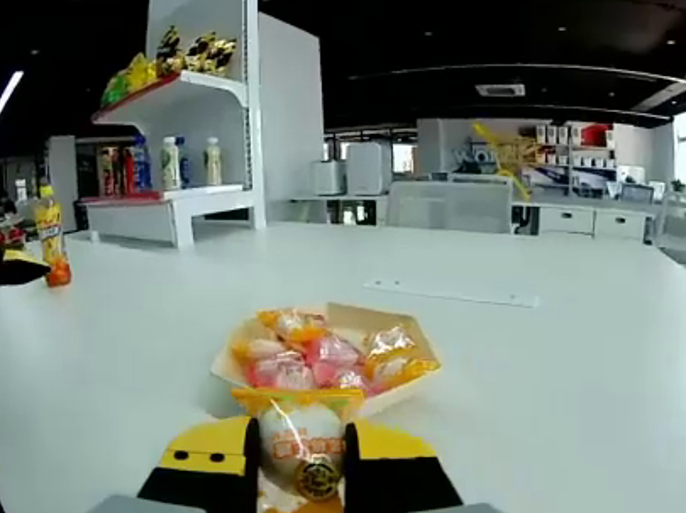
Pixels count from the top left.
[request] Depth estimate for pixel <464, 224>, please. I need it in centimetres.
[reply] 115.1 centimetres from the camera.
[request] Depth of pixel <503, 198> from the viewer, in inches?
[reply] Estimated at 42.6 inches.
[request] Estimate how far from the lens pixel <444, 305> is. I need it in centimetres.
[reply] The depth is 50.9 centimetres.
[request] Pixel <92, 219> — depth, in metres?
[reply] Close to 1.231 metres.
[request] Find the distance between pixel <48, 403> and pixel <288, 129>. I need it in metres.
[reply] Around 3.210 metres, point to point.
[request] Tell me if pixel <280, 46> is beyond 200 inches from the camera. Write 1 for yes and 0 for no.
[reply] 0
